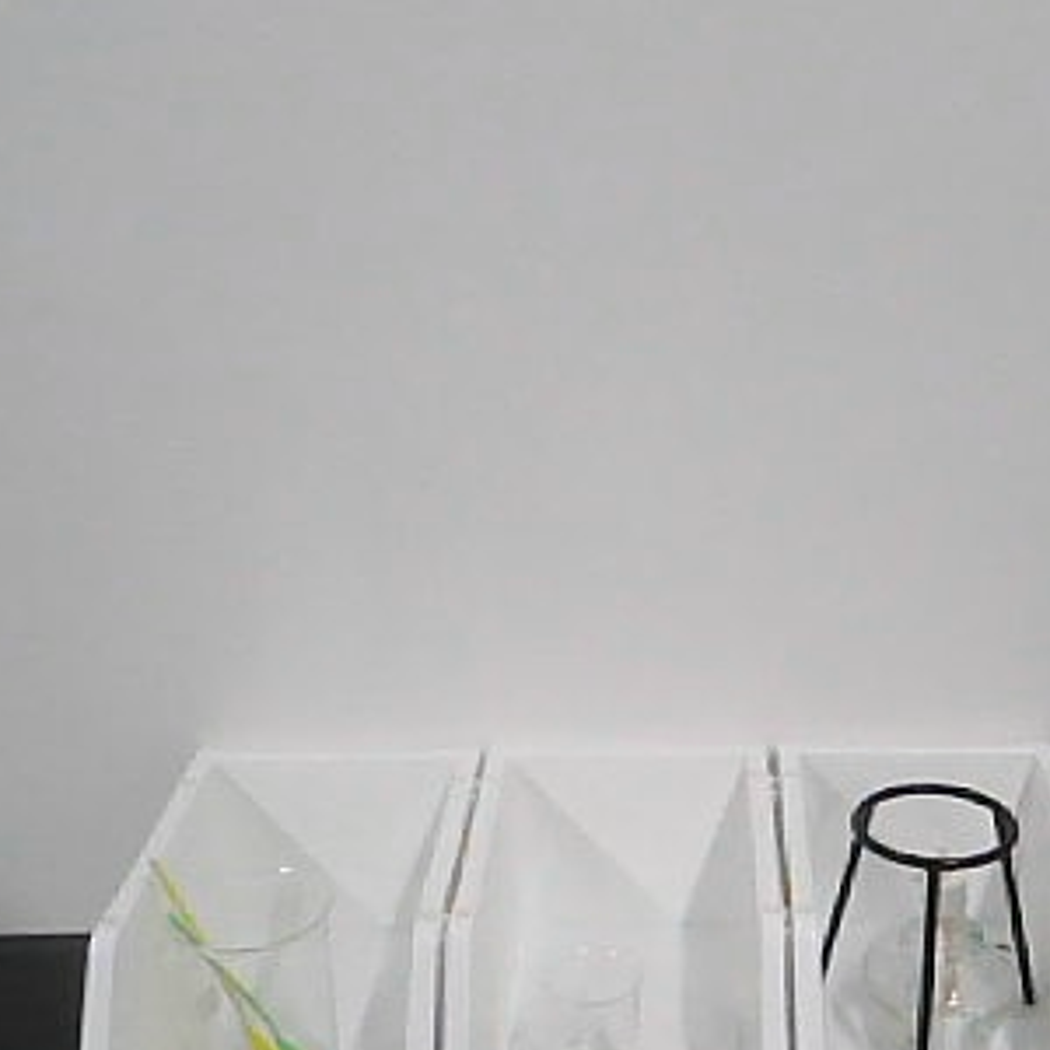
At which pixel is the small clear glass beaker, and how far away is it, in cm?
(600, 985), 92.0 cm
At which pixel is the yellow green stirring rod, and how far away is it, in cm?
(271, 1041), 86.0 cm
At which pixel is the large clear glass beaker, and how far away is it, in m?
(264, 939), 0.957 m
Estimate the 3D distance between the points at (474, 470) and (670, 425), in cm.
10.3
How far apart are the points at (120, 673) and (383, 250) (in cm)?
27.2
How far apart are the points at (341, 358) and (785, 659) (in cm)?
27.8
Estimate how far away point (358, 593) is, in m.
0.906
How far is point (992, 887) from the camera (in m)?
0.969
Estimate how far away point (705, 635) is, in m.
0.925
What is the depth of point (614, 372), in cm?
87.1
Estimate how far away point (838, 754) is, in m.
0.946
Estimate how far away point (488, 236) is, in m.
0.837
